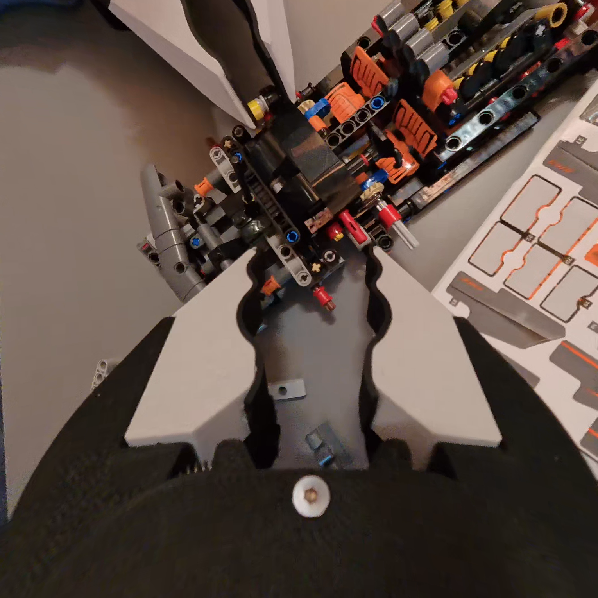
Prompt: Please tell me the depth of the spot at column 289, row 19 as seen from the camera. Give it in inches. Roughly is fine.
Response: 7

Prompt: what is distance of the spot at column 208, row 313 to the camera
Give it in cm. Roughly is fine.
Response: 9

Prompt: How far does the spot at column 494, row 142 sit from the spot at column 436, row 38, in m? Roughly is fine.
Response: 0.05

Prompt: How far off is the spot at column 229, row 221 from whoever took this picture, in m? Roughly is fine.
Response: 0.16

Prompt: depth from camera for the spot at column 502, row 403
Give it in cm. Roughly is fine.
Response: 7

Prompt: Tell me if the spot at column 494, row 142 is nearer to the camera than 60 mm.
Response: no

